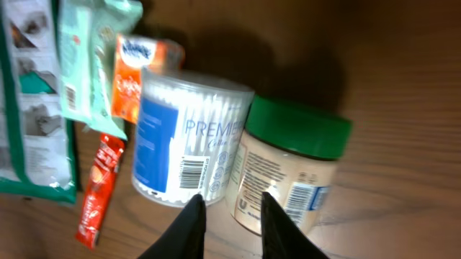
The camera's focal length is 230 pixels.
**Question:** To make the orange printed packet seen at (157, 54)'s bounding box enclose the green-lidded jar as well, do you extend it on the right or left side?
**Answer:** Right

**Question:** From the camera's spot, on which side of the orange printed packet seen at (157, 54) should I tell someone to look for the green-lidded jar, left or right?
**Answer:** Right

